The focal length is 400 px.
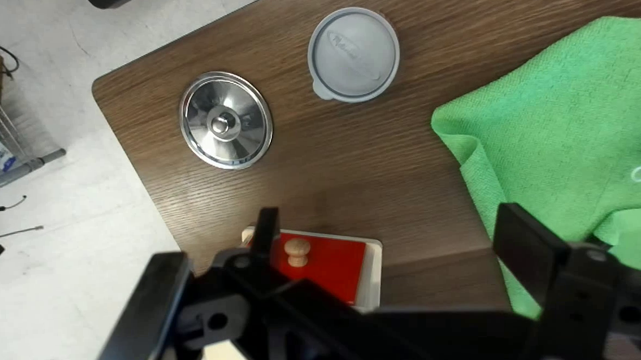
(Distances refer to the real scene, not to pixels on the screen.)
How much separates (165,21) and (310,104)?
0.99m

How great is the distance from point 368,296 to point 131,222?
1.41 m

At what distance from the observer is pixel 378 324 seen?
80 millimetres

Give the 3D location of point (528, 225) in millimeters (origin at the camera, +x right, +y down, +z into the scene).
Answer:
(72, 16, 138)

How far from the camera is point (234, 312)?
11.4 centimetres

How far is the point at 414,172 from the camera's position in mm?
377

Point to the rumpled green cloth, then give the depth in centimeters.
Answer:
(561, 116), 32.2 centimeters

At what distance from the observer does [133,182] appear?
1448 mm

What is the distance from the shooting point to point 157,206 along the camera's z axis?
47.6cm

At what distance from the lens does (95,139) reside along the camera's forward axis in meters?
1.41

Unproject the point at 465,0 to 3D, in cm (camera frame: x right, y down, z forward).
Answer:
(11.3, -14.0, 30.9)

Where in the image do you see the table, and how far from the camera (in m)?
(354, 181), 0.397 m

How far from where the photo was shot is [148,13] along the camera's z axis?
1170mm

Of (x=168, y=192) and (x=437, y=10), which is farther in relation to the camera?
(x=168, y=192)

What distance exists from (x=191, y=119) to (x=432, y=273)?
298 millimetres

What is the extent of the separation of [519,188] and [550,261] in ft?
0.82

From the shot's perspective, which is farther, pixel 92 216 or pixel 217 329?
pixel 92 216

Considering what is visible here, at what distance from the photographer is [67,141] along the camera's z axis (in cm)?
143.8

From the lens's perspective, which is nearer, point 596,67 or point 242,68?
point 596,67
